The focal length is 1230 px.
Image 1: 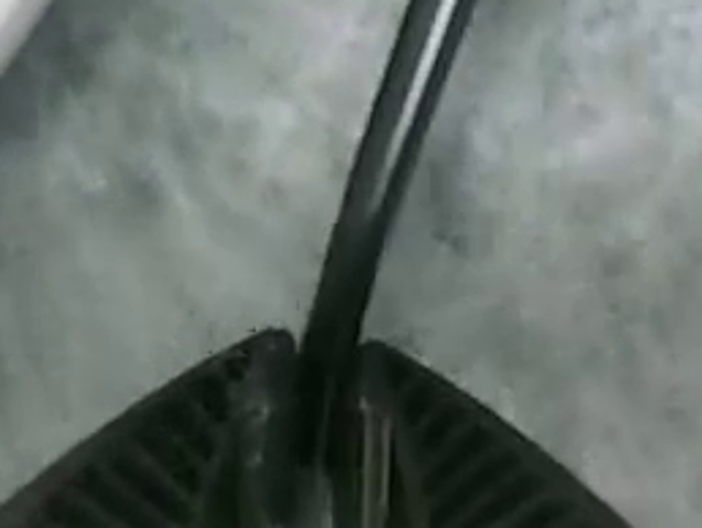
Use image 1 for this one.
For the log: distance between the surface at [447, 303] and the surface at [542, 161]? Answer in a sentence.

A string stretched from the surface at [447, 303] to the surface at [542, 161] would measure 18 mm.

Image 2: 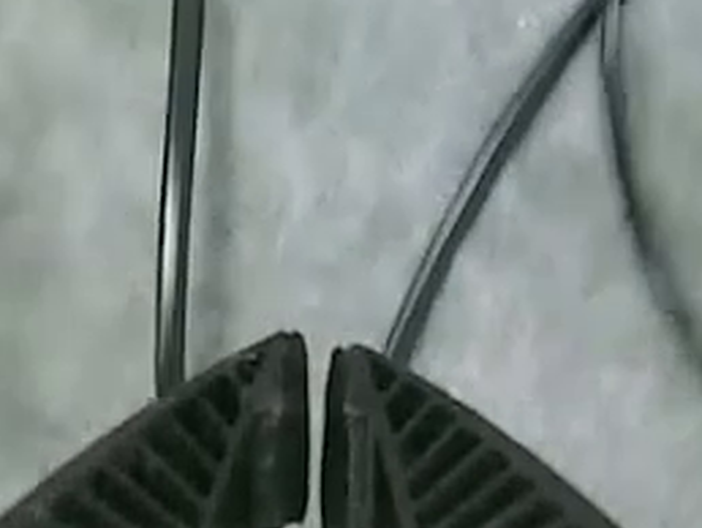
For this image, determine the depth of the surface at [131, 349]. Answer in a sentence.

From the lens, the surface at [131, 349] is about 240 mm away.

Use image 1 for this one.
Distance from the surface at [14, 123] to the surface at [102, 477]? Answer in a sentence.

The surface at [102, 477] and the surface at [14, 123] are 41 mm apart.

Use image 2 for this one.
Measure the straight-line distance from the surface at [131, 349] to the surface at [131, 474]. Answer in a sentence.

The segment joining the surface at [131, 349] and the surface at [131, 474] has a length of 131 mm.

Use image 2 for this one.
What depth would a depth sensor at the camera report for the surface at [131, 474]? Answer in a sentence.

The surface at [131, 474] lies at roughly 111 mm from the camera.

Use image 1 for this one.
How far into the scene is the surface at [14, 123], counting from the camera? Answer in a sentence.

The surface at [14, 123] sits 127 mm from the camera.

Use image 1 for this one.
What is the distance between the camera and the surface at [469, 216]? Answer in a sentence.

Relative to the camera, the surface at [469, 216] sits at a depth of 127 mm.

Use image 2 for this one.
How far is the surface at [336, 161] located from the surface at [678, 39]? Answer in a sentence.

In the real scene, the surface at [336, 161] and the surface at [678, 39] are separated by 67 mm, point to point.

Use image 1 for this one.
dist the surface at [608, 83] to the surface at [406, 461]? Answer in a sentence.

The straight-line distance between the surface at [608, 83] and the surface at [406, 461] is 42 mm.

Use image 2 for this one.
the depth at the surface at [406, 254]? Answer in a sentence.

The distance from the camera to the surface at [406, 254] comes out to 235 mm.

